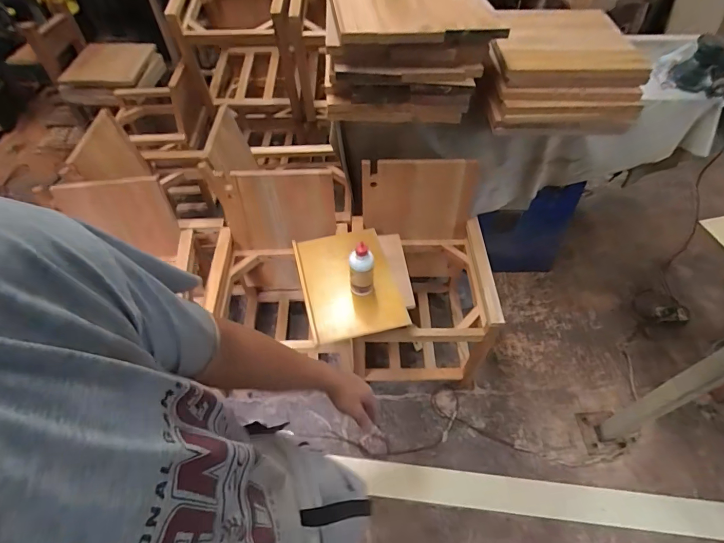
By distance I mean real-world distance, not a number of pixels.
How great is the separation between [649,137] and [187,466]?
1.87 metres

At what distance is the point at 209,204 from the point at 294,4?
3.638ft

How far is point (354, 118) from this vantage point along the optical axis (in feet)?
4.21

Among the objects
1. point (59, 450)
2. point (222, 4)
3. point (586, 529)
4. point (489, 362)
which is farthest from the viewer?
point (222, 4)

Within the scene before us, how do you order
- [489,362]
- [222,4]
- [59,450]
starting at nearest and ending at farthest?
1. [59,450]
2. [489,362]
3. [222,4]

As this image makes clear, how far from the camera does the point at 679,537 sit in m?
1.31

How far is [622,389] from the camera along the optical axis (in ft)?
5.33

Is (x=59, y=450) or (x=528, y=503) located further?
(x=528, y=503)

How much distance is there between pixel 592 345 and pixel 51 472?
1.98m

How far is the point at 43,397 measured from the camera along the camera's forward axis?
191 millimetres

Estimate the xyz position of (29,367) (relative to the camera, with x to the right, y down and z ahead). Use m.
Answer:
(-0.159, 0.046, 0.189)

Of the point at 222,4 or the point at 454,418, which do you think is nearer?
the point at 454,418

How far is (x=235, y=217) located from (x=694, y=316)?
230.8 cm

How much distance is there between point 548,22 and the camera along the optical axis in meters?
1.37

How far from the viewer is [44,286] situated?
0.664 feet

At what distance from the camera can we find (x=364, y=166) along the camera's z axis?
1308 millimetres

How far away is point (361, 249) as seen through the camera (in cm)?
109.7

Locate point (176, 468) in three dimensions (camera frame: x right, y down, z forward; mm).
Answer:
(-118, 126, 252)

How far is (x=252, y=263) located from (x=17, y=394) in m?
1.35

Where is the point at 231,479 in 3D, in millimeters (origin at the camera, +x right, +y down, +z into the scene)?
(-108, 173, 329)

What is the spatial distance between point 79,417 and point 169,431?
0.223 feet

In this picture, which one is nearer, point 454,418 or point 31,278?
point 31,278

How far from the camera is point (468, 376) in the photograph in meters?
1.62
